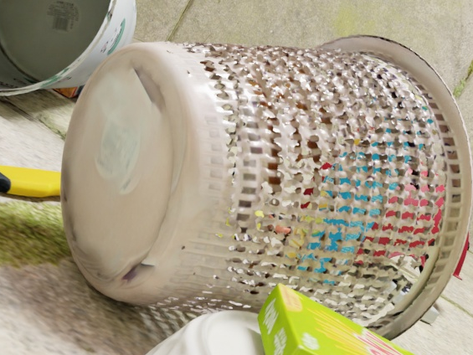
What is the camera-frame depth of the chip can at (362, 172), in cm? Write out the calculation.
Edge pixels: (368, 94), (368, 268)
Actual size across the view ≈ 17.7 cm
Size in the image = 268 - 94 = 174 px
Focal length ≈ 770 px
Depth = focal length × actual size / size in the image = 770 × 17.7 / 174 = 78.3 cm
